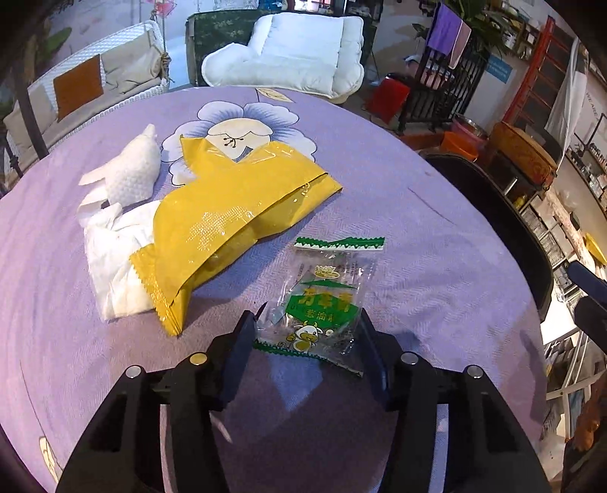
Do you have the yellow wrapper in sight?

Yes.

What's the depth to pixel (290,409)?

About 9.2 centimeters.

